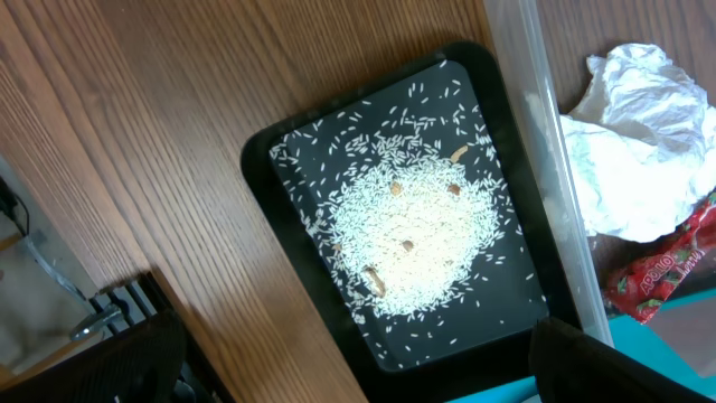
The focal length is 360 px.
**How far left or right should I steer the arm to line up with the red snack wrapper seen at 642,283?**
right by 21.4 cm

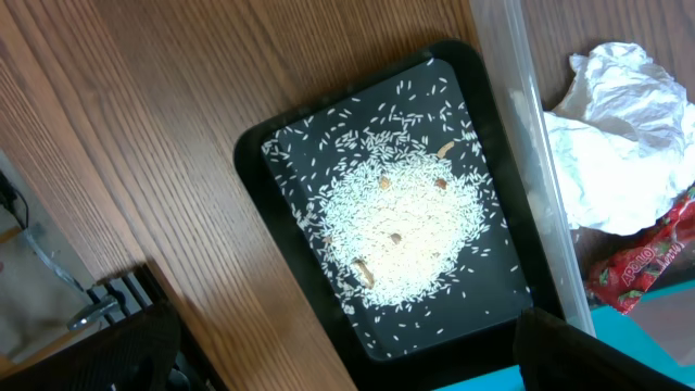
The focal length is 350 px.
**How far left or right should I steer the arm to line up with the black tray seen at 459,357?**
right by 10.5 cm

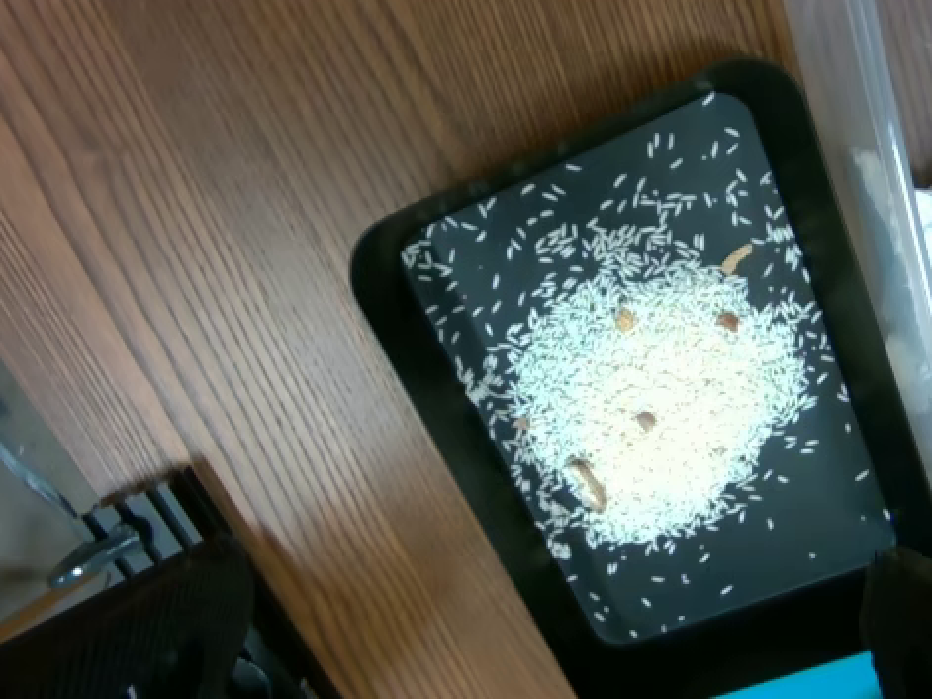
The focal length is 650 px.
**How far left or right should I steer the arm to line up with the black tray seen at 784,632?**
right by 11.6 cm

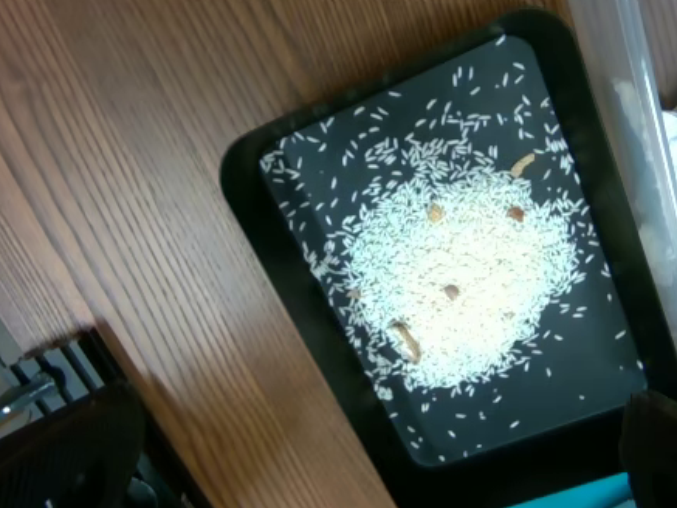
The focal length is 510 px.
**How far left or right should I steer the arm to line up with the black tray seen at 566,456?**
right by 12.0 cm

